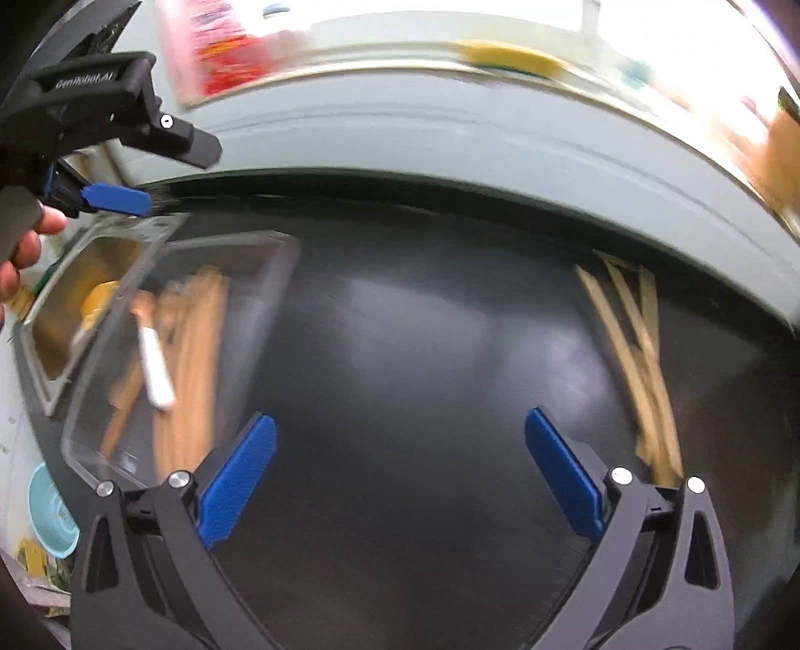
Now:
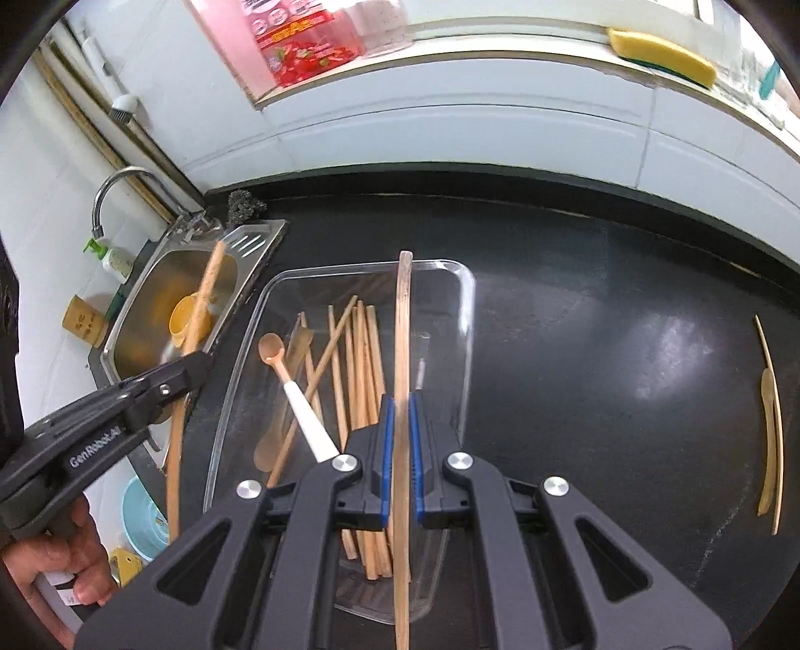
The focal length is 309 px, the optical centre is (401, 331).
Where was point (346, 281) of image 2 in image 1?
[212, 254]
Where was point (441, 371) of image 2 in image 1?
[267, 329]
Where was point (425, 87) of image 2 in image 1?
[308, 101]
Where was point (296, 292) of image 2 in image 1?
[175, 264]
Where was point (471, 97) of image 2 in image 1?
[341, 108]
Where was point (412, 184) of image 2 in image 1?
[291, 187]
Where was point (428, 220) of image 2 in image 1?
[296, 216]
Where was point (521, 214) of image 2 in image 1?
[375, 212]
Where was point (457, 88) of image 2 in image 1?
[331, 101]
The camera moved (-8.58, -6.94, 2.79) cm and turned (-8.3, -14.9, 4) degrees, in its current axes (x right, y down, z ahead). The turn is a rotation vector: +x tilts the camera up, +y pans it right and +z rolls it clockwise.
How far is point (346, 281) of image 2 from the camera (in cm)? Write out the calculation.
Match in image 1: (212, 254)
Lens distortion: too large to triangulate
Depth by eye ≈ 28.1 cm
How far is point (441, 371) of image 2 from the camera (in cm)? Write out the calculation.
Match in image 1: (267, 329)
Lens distortion: too large to triangulate
Depth by eye ≈ 25.5 cm
